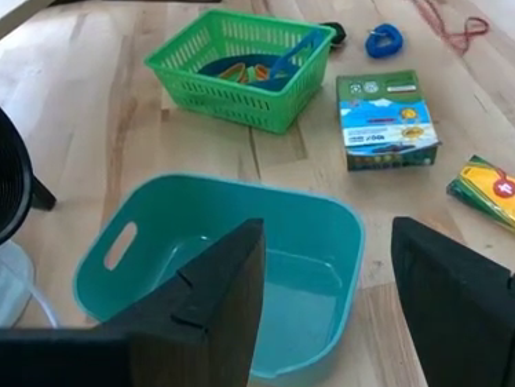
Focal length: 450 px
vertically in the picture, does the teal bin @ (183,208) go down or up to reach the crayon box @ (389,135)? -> Up.
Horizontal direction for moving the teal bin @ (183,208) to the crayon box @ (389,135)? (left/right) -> Right.
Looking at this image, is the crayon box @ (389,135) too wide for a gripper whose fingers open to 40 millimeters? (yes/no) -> Yes.
